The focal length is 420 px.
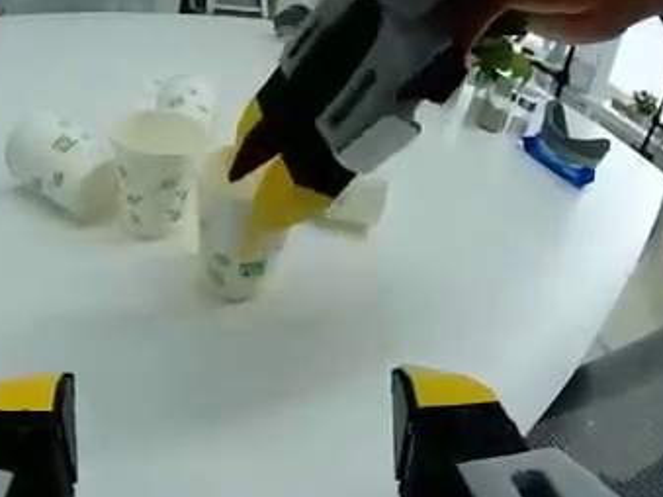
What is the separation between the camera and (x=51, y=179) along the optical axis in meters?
0.263

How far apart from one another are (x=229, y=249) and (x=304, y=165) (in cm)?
9.9

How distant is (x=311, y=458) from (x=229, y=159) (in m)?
0.188

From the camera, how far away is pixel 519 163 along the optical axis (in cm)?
72.3

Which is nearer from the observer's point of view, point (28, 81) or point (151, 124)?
point (151, 124)

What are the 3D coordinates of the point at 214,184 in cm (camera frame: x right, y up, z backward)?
(-6.8, 3.7, -23.2)

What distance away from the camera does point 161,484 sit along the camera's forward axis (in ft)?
0.585

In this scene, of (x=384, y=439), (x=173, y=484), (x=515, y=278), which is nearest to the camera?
(x=173, y=484)

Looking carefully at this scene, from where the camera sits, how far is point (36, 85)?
445 mm

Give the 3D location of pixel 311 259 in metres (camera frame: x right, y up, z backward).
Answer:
(-0.016, -0.009, -0.350)

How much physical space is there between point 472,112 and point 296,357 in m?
0.762

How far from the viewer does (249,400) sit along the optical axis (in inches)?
9.30

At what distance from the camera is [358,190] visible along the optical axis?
363 millimetres

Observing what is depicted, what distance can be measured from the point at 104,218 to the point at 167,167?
9.3 cm

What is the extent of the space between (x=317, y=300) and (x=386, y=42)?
211 mm

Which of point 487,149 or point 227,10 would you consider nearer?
point 487,149

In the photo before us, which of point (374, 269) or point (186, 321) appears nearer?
point (186, 321)

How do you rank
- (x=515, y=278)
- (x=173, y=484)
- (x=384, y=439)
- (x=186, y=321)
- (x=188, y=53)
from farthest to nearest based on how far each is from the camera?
(x=188, y=53) > (x=515, y=278) > (x=186, y=321) > (x=384, y=439) > (x=173, y=484)

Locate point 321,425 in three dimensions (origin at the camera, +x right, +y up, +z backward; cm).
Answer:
(-0.1, -10.8, -23.8)

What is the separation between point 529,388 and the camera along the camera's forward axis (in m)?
0.305

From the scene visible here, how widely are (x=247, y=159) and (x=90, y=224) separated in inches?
6.91

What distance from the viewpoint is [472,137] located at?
75.1 cm

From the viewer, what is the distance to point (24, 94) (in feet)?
1.362
